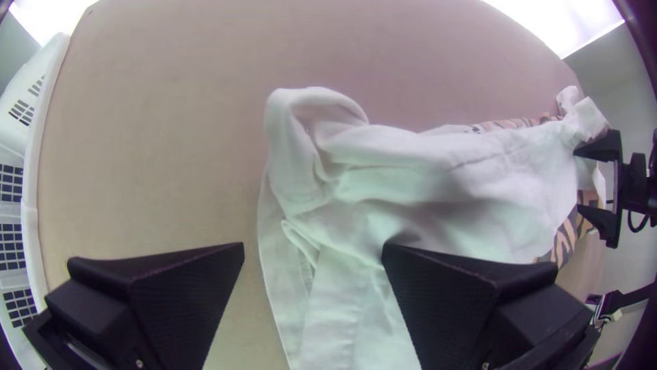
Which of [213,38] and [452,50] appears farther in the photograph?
[452,50]

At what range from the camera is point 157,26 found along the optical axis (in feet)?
0.446

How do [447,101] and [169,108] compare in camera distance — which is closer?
[169,108]

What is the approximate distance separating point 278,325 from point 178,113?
15.1cm

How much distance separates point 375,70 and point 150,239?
0.637ft

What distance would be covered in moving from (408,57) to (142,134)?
0.211 metres

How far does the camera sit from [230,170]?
0.441 feet

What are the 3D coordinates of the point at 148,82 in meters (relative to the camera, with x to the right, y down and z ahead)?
(-0.121, -0.079, 0.131)

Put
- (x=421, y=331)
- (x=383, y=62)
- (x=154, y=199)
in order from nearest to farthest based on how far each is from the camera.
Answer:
(x=421, y=331) < (x=154, y=199) < (x=383, y=62)

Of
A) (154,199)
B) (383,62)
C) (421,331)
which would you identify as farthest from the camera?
(383,62)

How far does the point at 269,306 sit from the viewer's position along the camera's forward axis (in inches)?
5.08

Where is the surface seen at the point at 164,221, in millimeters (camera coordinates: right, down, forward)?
(-91, 20, 125)

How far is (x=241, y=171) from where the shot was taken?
5.33 inches

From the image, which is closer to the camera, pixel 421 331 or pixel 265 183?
pixel 421 331

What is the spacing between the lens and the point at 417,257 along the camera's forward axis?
0.260 ft

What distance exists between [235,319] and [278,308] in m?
0.029

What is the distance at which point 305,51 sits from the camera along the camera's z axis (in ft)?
0.490

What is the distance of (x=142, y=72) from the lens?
0.131m

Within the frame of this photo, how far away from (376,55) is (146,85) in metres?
0.176

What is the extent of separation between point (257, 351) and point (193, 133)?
14.6 centimetres

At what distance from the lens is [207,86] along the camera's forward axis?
137mm

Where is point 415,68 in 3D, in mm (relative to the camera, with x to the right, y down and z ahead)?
(85, -99, 162)

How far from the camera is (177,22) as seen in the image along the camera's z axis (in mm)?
139
